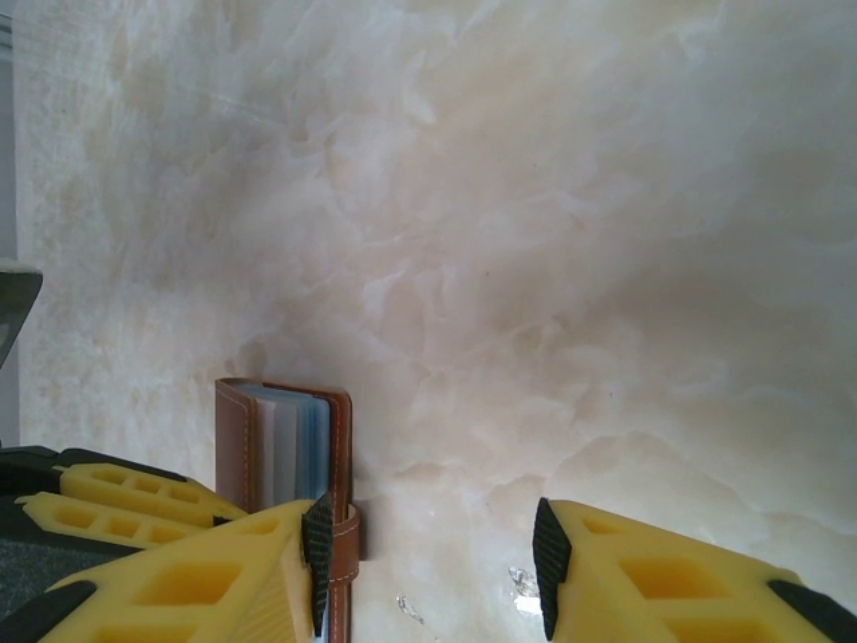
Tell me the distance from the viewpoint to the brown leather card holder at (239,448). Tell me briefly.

The brown leather card holder at (239,448) is at a depth of 20.1 cm.

